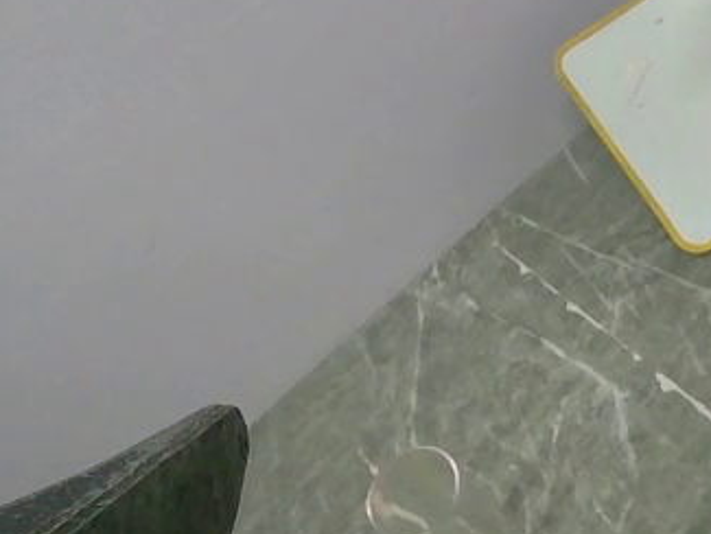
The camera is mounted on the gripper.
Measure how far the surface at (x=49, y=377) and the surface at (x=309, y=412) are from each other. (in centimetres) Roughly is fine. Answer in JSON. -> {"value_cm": 22}
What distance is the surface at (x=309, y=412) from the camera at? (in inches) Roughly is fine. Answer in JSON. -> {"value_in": 32}
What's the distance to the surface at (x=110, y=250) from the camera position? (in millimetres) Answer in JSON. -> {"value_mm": 708}
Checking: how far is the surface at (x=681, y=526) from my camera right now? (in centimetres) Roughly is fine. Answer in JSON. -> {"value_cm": 56}
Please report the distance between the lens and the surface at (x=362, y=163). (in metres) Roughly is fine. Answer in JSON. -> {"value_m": 0.77}
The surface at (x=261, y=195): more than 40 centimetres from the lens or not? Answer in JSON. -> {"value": true}
